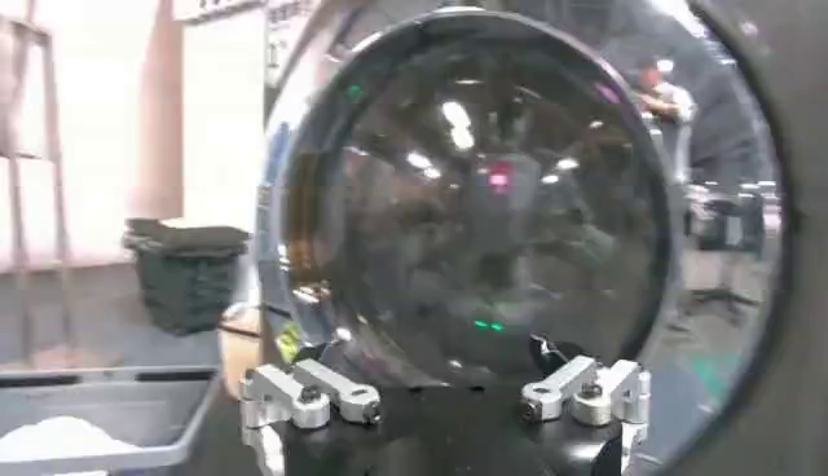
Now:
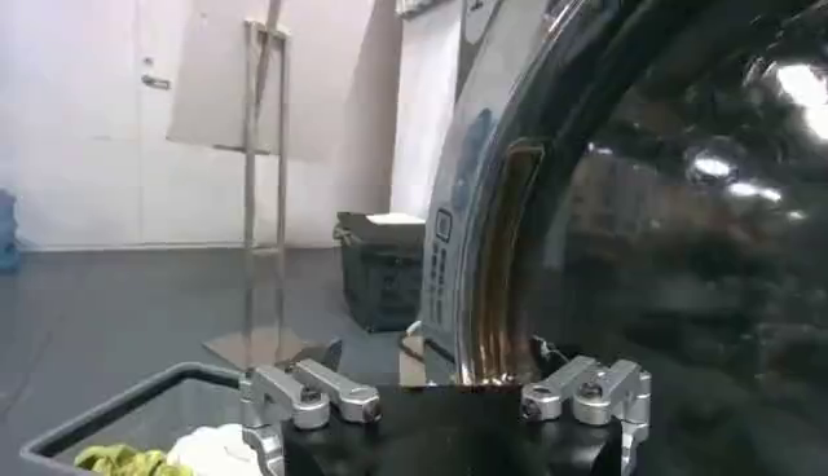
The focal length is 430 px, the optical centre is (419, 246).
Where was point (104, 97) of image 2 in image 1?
out of view
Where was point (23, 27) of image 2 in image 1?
out of view
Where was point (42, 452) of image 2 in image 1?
out of view
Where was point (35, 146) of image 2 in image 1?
out of view
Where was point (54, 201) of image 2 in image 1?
out of view
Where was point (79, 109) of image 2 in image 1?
out of view
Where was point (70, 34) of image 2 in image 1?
out of view
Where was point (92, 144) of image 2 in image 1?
out of view
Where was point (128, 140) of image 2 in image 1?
out of view
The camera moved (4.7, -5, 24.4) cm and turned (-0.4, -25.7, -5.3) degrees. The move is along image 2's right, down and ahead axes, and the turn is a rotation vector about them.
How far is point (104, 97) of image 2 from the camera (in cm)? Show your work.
In image 1: out of view, so can't triangulate
Depth ≈ 262.4 cm
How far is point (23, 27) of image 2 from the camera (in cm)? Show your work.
In image 1: out of view, so can't triangulate
Depth ≈ 239.5 cm
